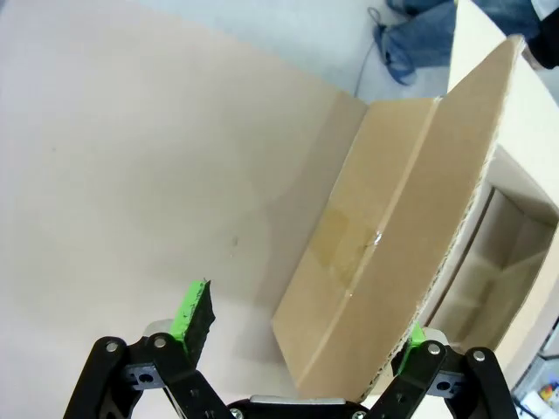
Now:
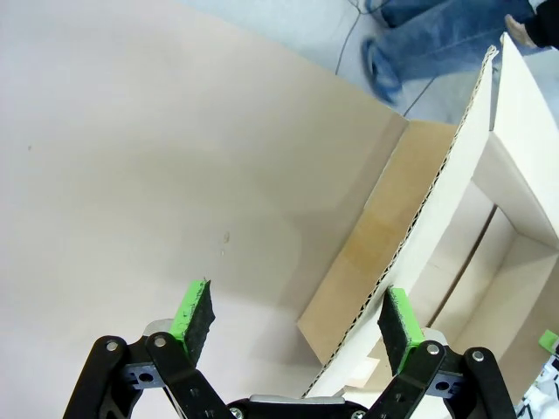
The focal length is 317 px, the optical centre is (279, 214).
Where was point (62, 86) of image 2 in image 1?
[85, 94]
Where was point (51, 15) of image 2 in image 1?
[75, 28]
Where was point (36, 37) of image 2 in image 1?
[61, 48]
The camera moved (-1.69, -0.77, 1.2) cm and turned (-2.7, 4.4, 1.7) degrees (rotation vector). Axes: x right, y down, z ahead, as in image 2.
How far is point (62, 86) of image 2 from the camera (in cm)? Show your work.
In image 1: (85, 94)
Lens distortion: too large to triangulate
Estimated depth ~ 19.2 cm
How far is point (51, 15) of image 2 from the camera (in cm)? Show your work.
In image 1: (75, 28)
Lens distortion: too large to triangulate
Estimated depth ~ 16.7 cm
